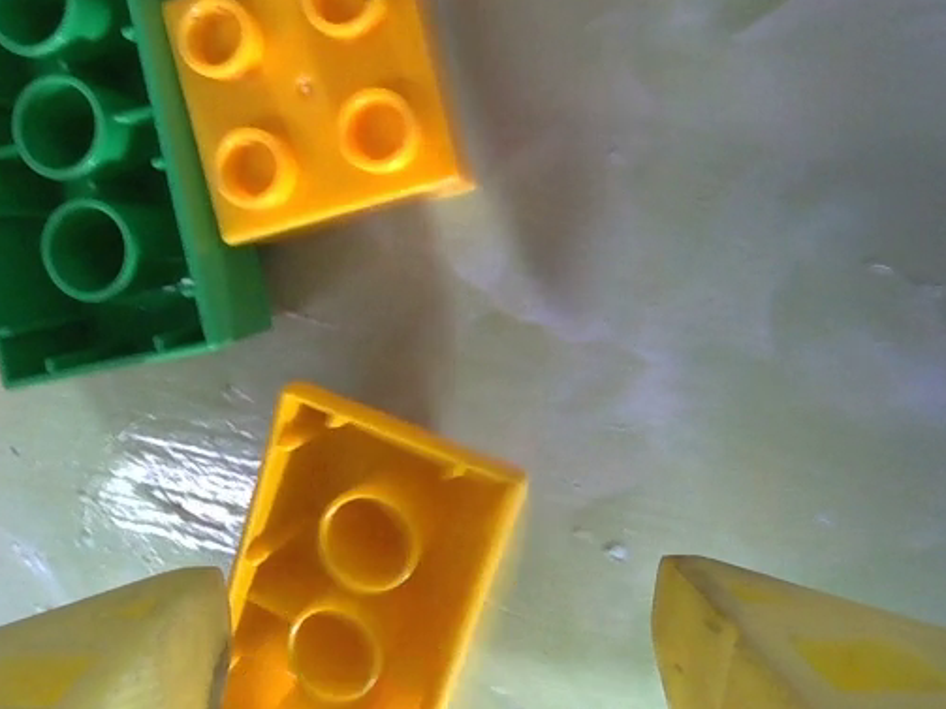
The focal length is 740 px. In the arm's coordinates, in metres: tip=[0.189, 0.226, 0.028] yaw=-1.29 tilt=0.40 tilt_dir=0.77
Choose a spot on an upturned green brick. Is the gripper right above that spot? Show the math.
Upturned green brick: pixel (66, 141)
Where the gripper would land: (450, 577)
Gap right in the picture ≈ -0.048 m
Gap up in the picture ≈ 0.060 m
Picture right, in the arm's axes = (cos(yaw), sin(yaw)) = (cos(-1.29), sin(-1.29)) = (0.277, -0.961)
Picture up, in the arm's axes = (-sin(yaw), cos(yaw)) = (0.961, 0.277)
Move = gap right × picture right + gap up × picture up = -0.048 × (0.277, -0.961) + 0.060 × (0.961, 0.277) = (0.044, 0.063) m
Target = tip + move = (0.189, 0.226) + (0.044, 0.063) = (0.233, 0.289) m
Distance to move = √(0.044² + 0.063²) = 0.077 m
Lined up (within 0.02 m)? 0.077 ≥ 0.02, so no
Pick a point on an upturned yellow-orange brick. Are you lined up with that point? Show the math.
Upturned yellow-orange brick: pixel (358, 583)
Where the gripper would land: (450, 577)
Gap right in the picture ≈ -0.011 m
Gap up in the picture ≈ 0.001 m
Picture right, in the arm's axes = (cos(yaw), sin(yaw)) = (cos(-1.29), sin(-1.29)) = (0.277, -0.961)
Picture up, in the arm's axes = (-sin(yaw), cos(yaw)) = (0.961, 0.277)
Move = gap right × picture right + gap up × picture up = -0.011 × (0.277, -0.961) + 0.001 × (0.961, 0.277) = (-0.002, 0.011) m
Target = tip + move = (0.189, 0.226) + (-0.002, 0.011) = (0.187, 0.237) m
Distance to move = √((-0.002)² + 0.011²) = 0.011 m
Lined up (within 0.02 m)? 0.011 < 0.02, so yes
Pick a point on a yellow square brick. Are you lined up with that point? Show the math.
Yellow square brick: pixel (315, 85)
Where the gripper would land: (450, 577)
Gap right in the picture ≈ -0.013 m
Gap up in the picture ≈ 0.064 m
Picture right, in the arm's axes = (cos(yaw), sin(yaw)) = (cos(-1.29), sin(-1.29)) = (0.277, -0.961)
Picture up, in the arm's axes = (-sin(yaw), cos(yaw)) = (0.961, 0.277)
Move = gap right × picture right + gap up × picture up = -0.013 × (0.277, -0.961) + 0.064 × (0.961, 0.277) = (0.058, 0.030) m
Target = tip + move = (0.189, 0.226) + (0.058, 0.030) = (0.247, 0.256) m
Distance to move = √(0.058² + 0.030²) = 0.065 m
Lined up (within 0.02 m)? 0.065 ≥ 0.02, so no
